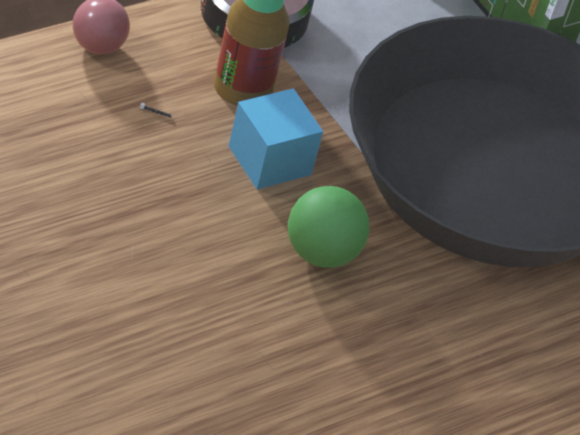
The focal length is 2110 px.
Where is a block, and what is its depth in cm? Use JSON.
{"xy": [275, 138], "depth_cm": 149.0}
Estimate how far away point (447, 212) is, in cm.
153.0
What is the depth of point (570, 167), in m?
1.585
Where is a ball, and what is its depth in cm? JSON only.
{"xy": [101, 26], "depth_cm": 155.1}
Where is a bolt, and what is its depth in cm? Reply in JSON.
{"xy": [154, 110], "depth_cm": 154.8}
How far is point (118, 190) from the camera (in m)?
1.493
